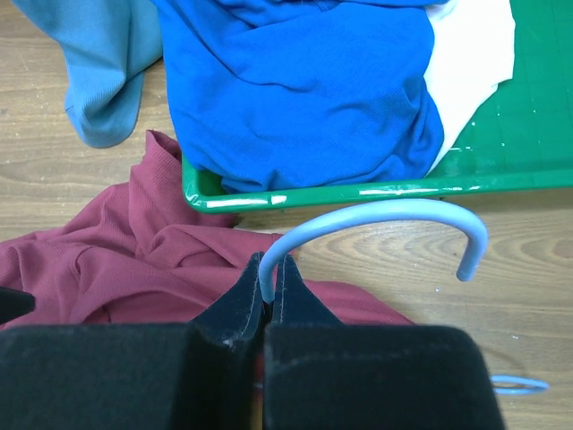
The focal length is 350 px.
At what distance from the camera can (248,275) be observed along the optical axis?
118mm

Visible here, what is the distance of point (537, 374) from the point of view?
0.850 feet

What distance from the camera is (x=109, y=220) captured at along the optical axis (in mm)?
280

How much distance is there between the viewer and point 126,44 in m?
0.294

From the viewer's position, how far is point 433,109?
27.0 cm

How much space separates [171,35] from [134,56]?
7.6 cm

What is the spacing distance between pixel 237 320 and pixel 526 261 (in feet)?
0.896

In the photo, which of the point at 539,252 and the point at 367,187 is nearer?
the point at 367,187

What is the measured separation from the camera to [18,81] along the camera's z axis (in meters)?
0.345

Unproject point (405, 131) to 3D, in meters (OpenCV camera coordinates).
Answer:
(0.087, -0.064, 0.263)

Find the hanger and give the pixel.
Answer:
(385, 213)

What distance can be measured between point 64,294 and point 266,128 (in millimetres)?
189

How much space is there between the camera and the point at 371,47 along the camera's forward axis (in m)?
0.255

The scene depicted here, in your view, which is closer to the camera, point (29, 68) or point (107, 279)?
point (107, 279)

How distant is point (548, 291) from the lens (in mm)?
265

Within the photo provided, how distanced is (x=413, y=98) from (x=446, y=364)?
0.848ft

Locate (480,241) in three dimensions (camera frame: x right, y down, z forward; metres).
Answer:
(0.053, 0.007, 0.097)

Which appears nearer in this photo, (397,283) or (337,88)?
(337,88)
